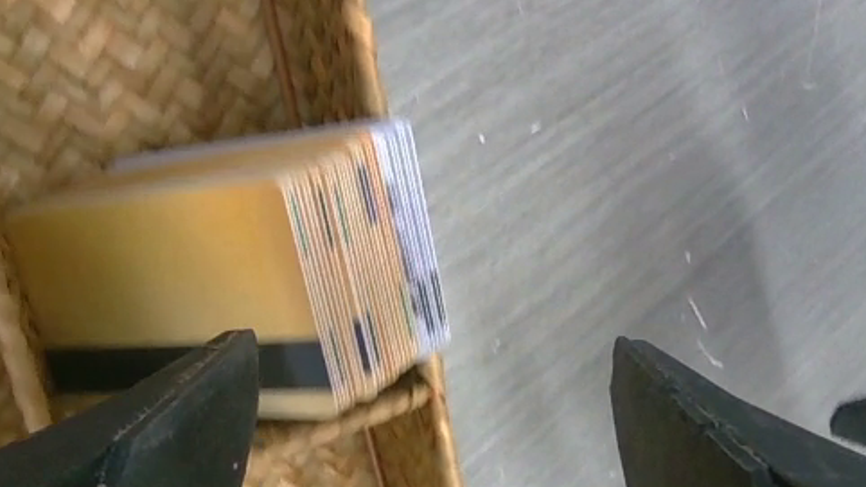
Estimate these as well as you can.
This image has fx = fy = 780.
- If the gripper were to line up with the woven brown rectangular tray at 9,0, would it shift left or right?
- Left.
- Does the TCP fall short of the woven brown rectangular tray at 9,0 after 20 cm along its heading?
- no
